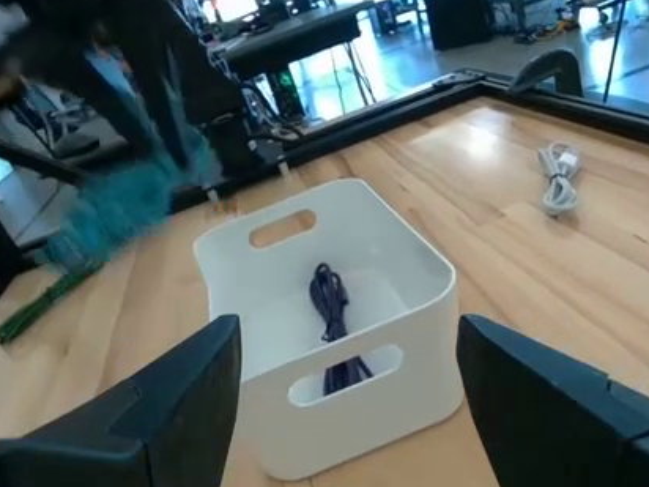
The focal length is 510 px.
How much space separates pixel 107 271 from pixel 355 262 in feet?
1.170

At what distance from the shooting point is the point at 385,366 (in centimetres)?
31.6

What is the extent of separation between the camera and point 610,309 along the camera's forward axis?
0.323 m

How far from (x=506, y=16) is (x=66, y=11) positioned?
4.967 m

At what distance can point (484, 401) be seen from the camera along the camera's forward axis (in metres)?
0.094

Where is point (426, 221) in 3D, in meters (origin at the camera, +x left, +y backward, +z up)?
(-0.098, -0.495, 0.021)

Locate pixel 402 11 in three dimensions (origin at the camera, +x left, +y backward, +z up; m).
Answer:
(-0.695, -4.560, 2.072)

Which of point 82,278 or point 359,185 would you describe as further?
point 82,278

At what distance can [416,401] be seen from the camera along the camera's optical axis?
27.4 centimetres

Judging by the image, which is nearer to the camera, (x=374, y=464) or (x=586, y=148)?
(x=374, y=464)

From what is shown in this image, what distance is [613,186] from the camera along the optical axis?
0.447m

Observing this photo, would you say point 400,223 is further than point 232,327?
Yes

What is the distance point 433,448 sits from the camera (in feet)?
0.897

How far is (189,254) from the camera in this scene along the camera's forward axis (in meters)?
0.605

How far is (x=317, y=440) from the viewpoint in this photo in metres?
0.268

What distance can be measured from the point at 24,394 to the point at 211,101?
0.407 m

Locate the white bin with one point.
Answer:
[328,330]

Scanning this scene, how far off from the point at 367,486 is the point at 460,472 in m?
0.048
